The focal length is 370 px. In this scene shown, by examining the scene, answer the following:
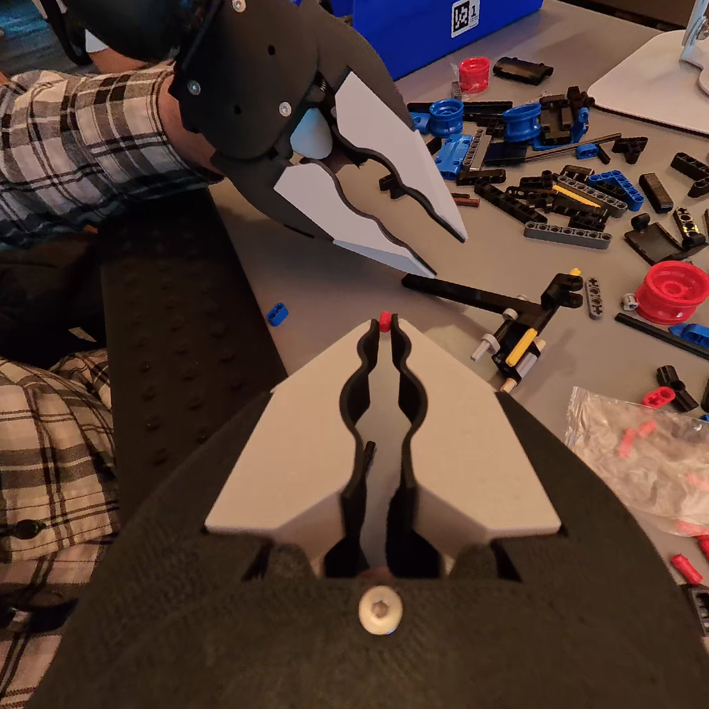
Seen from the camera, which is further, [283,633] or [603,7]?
[603,7]

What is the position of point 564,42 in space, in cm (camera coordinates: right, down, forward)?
(23.7, -34.9, 39.2)

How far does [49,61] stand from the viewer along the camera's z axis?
3.577 meters

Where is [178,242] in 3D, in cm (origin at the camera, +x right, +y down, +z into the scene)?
(-13.5, -8.7, 30.0)

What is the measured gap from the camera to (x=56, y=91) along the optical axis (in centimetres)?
27.1

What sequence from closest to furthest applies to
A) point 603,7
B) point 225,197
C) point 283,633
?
point 283,633, point 225,197, point 603,7

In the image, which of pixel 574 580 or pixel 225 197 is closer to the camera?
pixel 574 580

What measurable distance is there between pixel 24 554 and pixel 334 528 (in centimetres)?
23.1

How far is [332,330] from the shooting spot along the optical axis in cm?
24.6

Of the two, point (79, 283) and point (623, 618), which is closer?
point (623, 618)

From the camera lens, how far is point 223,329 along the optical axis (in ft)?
0.789

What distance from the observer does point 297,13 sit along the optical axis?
169 mm

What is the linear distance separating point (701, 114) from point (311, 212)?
0.336m

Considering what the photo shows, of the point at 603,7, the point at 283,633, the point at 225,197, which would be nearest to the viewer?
the point at 283,633

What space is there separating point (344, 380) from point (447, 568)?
0.052 meters

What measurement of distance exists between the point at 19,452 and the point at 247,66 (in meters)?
0.253

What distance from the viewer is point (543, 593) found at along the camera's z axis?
0.160 ft

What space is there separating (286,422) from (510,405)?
5.5 cm

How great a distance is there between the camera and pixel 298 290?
0.894 feet

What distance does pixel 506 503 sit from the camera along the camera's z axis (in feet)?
0.213

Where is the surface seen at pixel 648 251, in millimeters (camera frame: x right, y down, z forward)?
(190, -66, 219)

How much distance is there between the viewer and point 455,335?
223 millimetres

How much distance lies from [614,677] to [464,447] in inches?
1.62
